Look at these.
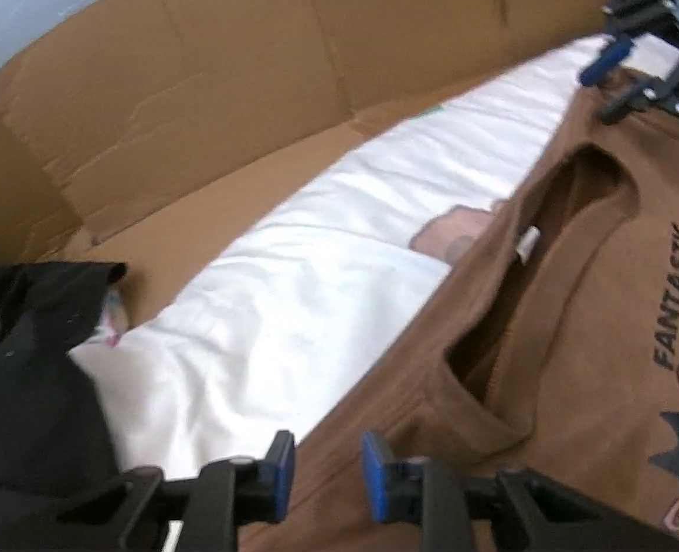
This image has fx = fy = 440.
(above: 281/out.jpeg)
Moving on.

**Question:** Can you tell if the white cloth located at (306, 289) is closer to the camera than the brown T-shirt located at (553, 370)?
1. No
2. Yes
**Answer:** 1. No

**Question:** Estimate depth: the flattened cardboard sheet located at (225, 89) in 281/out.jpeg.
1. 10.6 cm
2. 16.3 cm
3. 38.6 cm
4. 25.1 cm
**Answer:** 3. 38.6 cm

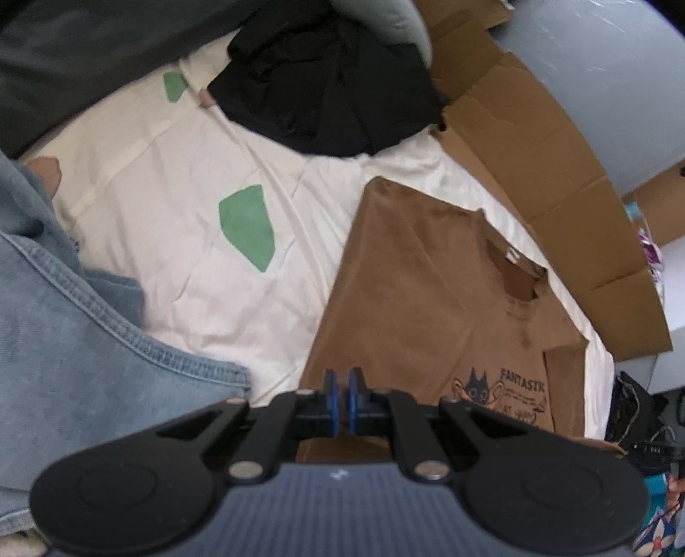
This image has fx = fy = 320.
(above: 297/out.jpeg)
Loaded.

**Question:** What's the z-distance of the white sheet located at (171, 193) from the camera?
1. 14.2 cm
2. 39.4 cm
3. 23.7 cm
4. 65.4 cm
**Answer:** 3. 23.7 cm

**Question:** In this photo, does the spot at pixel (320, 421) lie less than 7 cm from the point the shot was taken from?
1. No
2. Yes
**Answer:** 1. No

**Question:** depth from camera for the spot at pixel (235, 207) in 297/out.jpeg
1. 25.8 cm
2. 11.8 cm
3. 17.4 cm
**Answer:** 1. 25.8 cm

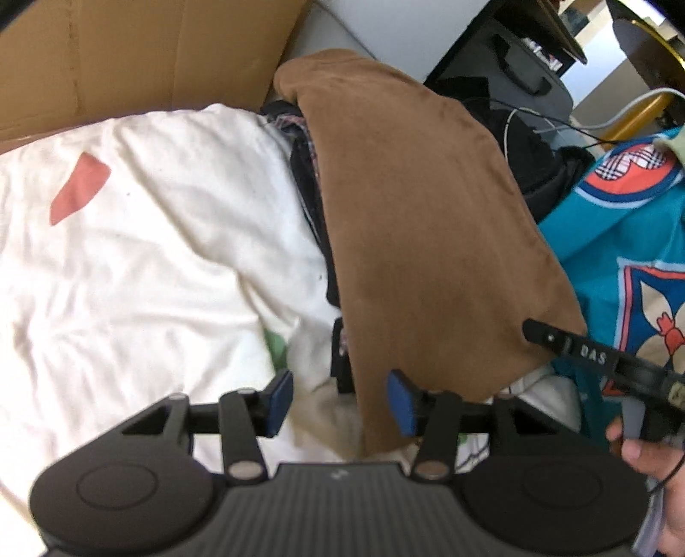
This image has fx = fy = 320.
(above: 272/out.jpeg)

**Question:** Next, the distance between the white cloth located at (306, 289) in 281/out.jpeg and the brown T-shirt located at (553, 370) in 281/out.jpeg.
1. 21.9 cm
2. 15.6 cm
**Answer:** 2. 15.6 cm

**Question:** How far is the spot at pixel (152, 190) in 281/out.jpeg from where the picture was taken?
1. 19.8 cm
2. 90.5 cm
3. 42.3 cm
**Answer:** 3. 42.3 cm

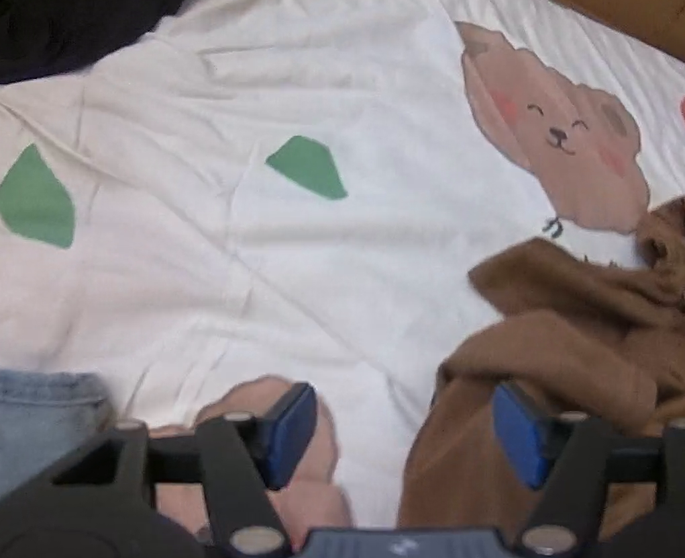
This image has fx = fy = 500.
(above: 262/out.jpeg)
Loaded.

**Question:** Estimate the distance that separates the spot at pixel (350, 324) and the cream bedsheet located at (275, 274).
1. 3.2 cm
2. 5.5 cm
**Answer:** 2. 5.5 cm

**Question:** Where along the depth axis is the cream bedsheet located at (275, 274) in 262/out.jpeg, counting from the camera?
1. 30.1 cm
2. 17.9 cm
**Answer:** 1. 30.1 cm

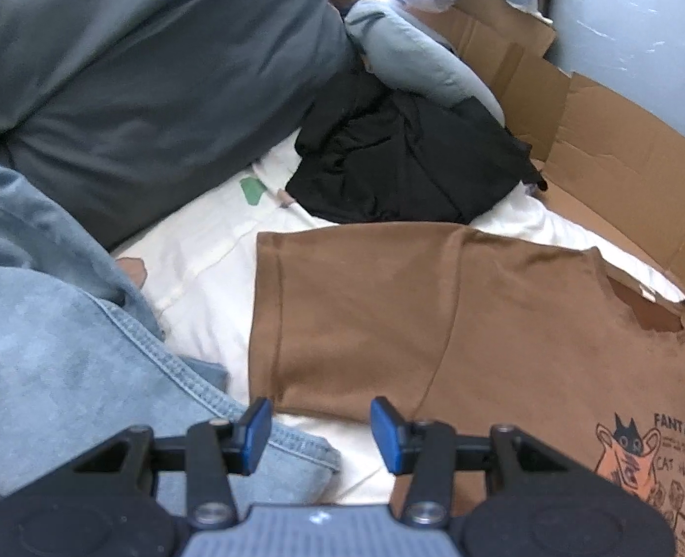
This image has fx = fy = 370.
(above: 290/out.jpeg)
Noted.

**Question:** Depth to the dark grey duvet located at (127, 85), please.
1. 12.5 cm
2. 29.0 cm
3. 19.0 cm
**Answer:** 2. 29.0 cm

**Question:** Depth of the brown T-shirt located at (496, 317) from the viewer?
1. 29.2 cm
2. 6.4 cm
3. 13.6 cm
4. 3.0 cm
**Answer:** 1. 29.2 cm

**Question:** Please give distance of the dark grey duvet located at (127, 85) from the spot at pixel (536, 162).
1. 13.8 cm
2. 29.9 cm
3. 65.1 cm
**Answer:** 3. 65.1 cm

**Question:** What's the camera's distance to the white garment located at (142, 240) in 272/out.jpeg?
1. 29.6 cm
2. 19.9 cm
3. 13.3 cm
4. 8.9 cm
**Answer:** 2. 19.9 cm

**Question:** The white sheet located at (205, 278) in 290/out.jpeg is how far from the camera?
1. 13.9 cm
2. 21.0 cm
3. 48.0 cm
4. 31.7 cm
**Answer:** 4. 31.7 cm

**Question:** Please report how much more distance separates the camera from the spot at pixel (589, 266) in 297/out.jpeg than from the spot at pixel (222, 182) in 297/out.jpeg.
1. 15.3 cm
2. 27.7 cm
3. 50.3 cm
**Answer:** 2. 27.7 cm

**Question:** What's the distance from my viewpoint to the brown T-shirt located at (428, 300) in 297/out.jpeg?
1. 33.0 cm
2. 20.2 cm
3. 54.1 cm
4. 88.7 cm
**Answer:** 1. 33.0 cm

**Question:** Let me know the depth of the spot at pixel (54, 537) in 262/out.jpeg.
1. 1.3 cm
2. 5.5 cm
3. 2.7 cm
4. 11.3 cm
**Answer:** 2. 5.5 cm

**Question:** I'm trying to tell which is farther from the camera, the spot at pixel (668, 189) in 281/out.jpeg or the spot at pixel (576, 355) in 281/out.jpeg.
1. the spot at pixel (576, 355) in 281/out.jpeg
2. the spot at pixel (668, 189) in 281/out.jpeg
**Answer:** 2. the spot at pixel (668, 189) in 281/out.jpeg

